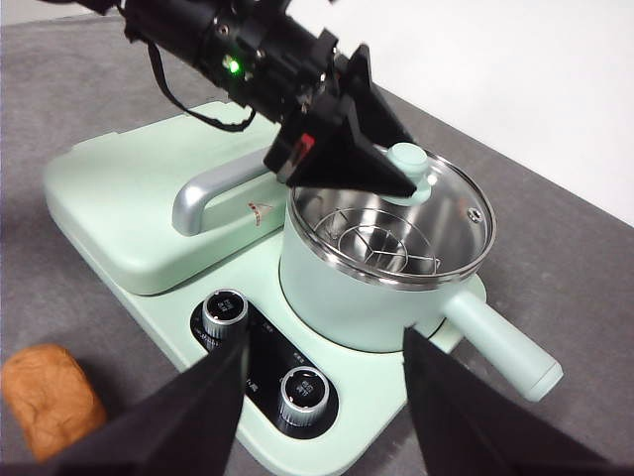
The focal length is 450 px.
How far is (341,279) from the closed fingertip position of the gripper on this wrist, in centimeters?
17.8

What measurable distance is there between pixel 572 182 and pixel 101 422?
655mm

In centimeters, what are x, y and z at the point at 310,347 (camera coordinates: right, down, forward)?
(-1.1, 8.6, 34.4)

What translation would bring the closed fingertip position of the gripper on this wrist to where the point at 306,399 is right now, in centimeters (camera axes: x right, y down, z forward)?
(-1.3, 7.8, 17.3)

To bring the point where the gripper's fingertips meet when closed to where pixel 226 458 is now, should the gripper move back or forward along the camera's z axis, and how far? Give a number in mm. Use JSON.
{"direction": "back", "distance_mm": 18}

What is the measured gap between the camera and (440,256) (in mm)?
374

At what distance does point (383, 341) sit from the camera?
339mm

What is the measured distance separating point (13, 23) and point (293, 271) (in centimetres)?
74.9

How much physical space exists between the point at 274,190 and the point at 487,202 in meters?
0.184

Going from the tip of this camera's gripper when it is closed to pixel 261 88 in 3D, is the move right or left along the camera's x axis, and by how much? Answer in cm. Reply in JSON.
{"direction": "left", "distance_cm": 3.9}

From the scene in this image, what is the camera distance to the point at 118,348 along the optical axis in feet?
1.232

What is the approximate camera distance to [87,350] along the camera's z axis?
0.369m

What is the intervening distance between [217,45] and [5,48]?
0.631 meters

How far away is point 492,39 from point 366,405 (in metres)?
0.562

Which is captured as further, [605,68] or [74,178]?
[605,68]

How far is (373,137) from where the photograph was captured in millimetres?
343

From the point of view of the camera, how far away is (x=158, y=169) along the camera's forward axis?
16.02 inches

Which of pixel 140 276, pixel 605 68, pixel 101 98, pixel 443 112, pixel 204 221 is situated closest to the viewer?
pixel 140 276

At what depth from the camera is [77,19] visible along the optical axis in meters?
0.791

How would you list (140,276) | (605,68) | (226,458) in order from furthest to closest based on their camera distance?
(605,68), (140,276), (226,458)

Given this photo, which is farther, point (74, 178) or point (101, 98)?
point (101, 98)

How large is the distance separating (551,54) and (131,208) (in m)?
0.566

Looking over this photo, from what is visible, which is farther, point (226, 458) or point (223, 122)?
point (223, 122)

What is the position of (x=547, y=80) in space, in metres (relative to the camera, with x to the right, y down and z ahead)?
(0.308, -0.215, 0.621)

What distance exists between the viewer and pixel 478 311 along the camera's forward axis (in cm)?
31.3

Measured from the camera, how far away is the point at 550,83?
0.621 m

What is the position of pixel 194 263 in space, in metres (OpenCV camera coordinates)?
(-0.105, 0.022, 0.359)
